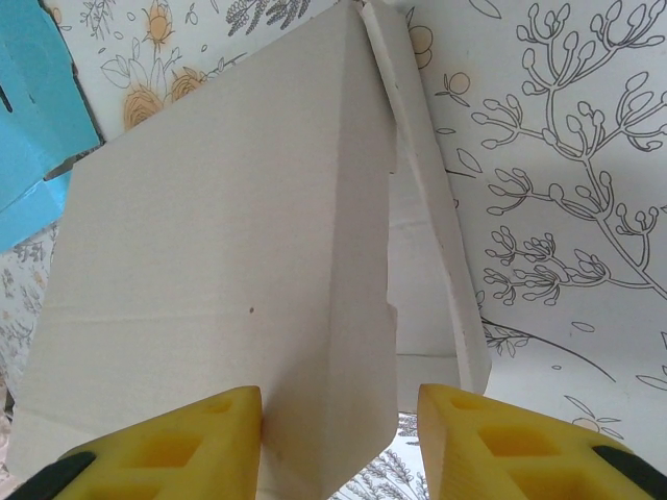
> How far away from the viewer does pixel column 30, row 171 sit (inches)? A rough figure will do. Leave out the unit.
11
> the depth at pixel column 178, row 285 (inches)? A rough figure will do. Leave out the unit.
5
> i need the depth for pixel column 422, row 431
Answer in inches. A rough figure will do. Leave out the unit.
4
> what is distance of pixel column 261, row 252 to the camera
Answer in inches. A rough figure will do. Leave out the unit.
4
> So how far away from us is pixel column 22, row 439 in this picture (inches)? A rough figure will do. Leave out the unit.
7
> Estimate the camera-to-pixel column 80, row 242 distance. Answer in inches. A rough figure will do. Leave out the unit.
7
